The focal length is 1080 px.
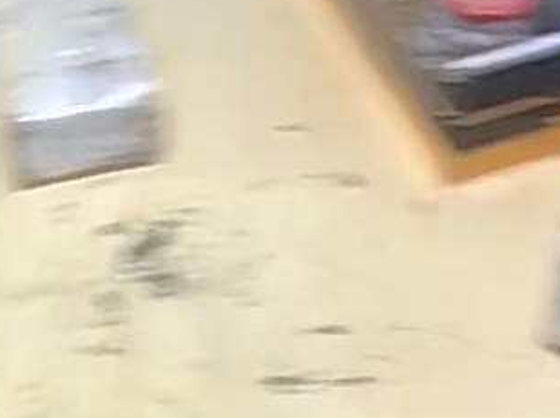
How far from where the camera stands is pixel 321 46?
85.9 cm

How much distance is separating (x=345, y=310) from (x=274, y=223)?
3.57 inches

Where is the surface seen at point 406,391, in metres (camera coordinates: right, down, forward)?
(0.076, 0.109, 0.637)

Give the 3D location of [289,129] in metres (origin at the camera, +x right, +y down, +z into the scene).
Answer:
(0.007, -0.059, 0.803)

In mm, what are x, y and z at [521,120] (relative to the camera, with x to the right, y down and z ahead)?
(172, -63, 767)

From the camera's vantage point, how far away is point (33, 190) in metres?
0.75

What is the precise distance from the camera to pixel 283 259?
723mm

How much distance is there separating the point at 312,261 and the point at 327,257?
10mm

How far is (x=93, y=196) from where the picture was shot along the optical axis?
2.459ft

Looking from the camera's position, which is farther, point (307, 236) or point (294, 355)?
point (307, 236)

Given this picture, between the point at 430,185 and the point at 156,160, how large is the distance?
0.647ft

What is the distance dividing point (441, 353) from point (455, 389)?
0.103 ft

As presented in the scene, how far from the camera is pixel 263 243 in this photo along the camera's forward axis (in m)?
0.73

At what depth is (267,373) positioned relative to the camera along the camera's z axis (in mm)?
649

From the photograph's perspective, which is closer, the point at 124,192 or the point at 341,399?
the point at 341,399

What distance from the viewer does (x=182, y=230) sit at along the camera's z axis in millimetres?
740

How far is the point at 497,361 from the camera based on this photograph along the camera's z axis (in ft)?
2.16

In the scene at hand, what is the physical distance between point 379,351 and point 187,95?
27.4 centimetres

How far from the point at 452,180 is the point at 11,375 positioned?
0.33m

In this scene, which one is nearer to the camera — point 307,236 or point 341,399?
point 341,399

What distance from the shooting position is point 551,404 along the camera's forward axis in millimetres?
625
